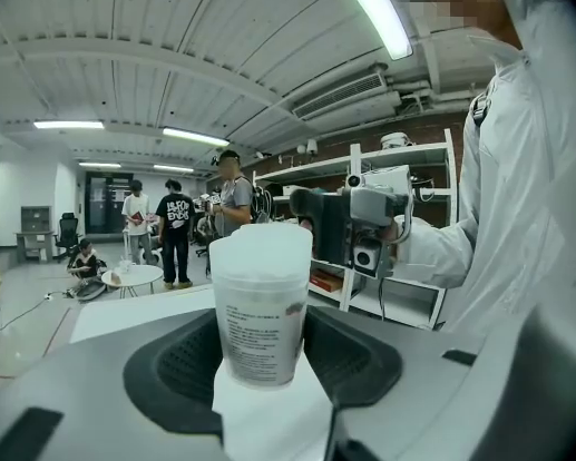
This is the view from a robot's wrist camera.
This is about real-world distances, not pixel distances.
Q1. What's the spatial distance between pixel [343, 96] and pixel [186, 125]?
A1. approx 3.060 m

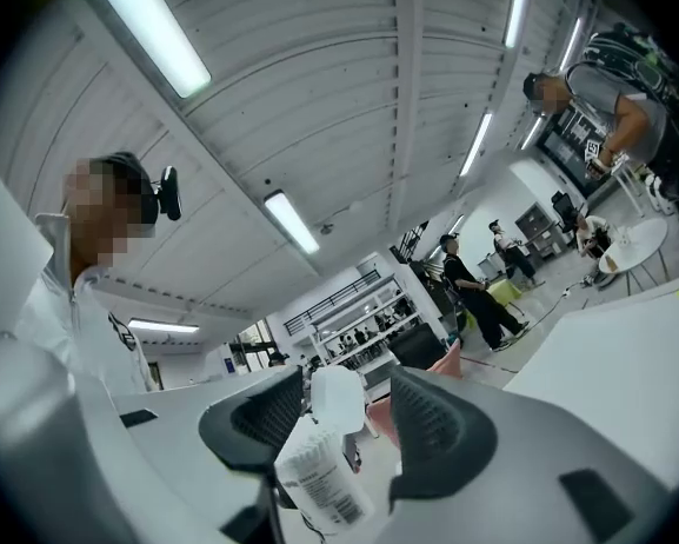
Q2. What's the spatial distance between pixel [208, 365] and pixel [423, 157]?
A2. approx 7.133 m

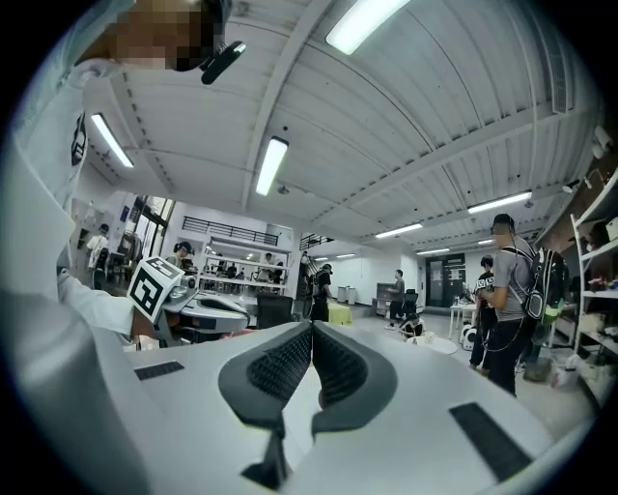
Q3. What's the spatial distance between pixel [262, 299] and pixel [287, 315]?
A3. approx 0.462 m

